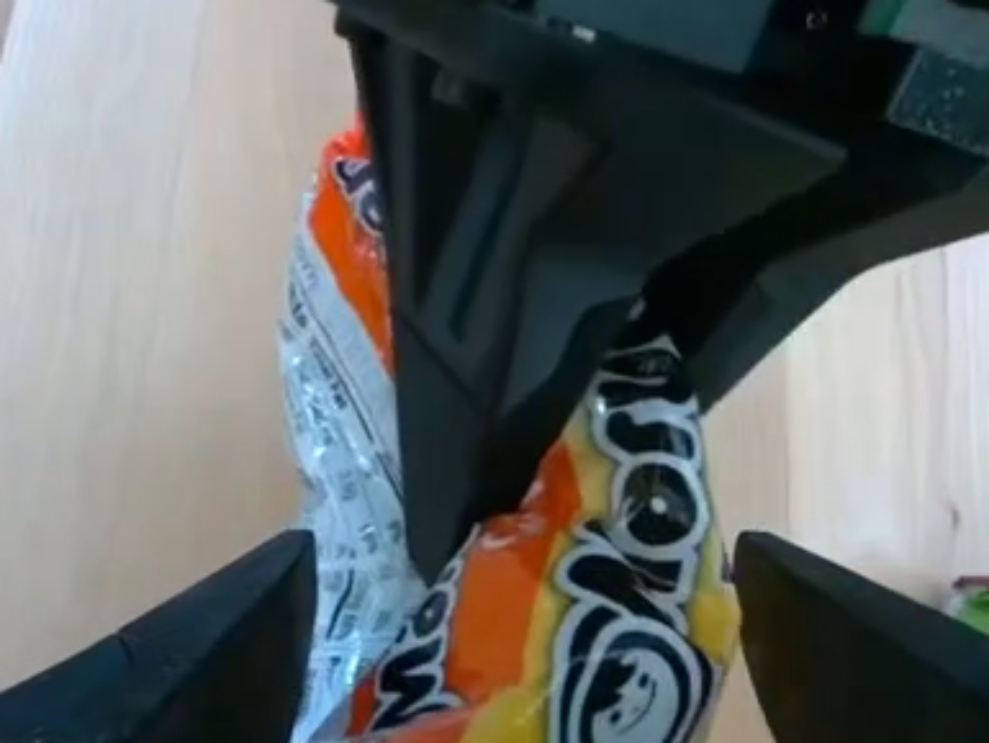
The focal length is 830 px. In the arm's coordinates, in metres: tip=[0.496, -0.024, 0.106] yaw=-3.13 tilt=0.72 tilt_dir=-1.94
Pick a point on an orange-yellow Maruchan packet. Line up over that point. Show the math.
Orange-yellow Maruchan packet: at (604, 641)
Going straight down, the gripper lands at: (358, 617)
Offset right in the image ≈ -0.003 m
Offset up in the image ≈ -0.011 m
Image right, in the arm's axes = (cos(yaw), sin(yaw)) = (cos(-3.13), sin(-3.13)) = (-1.000, -0.012)
Image up, in the arm's axes = (-sin(yaw), cos(yaw)) = (0.012, -1.000)
Move = offset right × image right + offset up × image up = -0.003 × (-1.000, -0.012) + (-0.011) × (0.012, -1.000) = (0.003, 0.011) m
Goal = tip + move = (0.496, -0.024) + (0.003, 0.011) = (0.499, -0.013) m
Distance to move = √(0.003² + 0.011²) = 0.011 m
Lined up before moving (within 0.02 m)? 0.011 < 0.02, so yes
